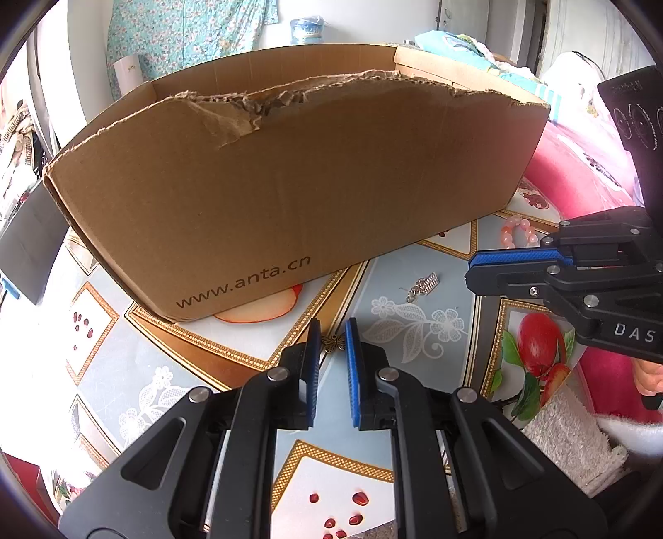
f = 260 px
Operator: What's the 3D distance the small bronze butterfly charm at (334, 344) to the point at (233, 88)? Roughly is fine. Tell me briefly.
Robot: Estimated: 27 cm.
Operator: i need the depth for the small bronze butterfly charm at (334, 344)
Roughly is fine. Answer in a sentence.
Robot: The depth is 13 cm.
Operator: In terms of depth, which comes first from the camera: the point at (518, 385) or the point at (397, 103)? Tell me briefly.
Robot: the point at (397, 103)
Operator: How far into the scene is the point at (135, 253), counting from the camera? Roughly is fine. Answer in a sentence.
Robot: The point at (135, 253) sits about 8 cm away.
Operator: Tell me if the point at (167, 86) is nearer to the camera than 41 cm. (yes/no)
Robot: Yes.
